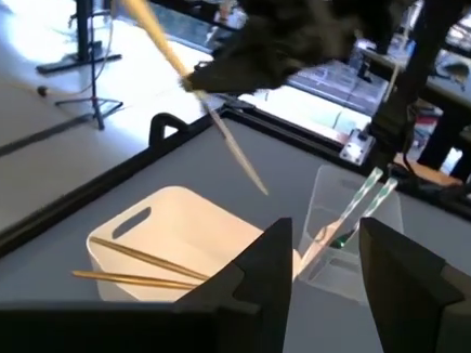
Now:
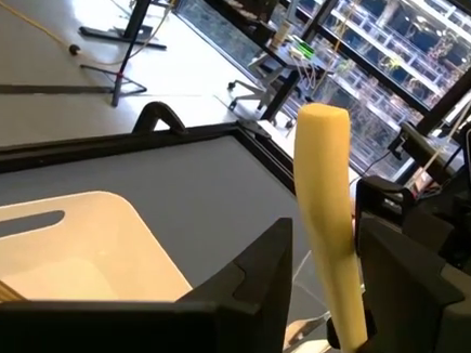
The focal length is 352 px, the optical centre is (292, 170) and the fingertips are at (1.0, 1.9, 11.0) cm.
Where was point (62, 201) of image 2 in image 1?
[147, 201]
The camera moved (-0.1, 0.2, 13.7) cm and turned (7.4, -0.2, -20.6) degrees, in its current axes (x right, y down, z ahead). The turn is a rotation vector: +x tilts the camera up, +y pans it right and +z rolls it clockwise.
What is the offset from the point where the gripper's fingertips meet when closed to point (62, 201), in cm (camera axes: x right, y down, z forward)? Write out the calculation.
Match in image 1: (147, 201)
Lens distortion: small
Corrected for the turn = (147, 201) rotated by (-7.4, 0.2, 20.6) degrees = (137, 193)
Shift in x = 137 − 62 = 75 px
Pixels from centre = 137 − 292 = -155 px
Depth = (focal length × move right − pixels from centre × move ahead) ÷ shift = (352 × (-0.1) − (-155) × 13.7) ÷ 75 = (-35.2 − (-2123.5)) ÷ 75 = 2088.3 ÷ 75 = 27.8 cm
Right of the camera ≈ -18.4 cm
Down from the camera ≈ 2.5 cm
Offset = (right, down, depth) − fingertips = (-18.4, 2.5, 27.8) − (1.0, 1.9, 11.0) = (-19.4, 0.6, 16.8) cm
If I closed now, would that point be between the fingertips? no
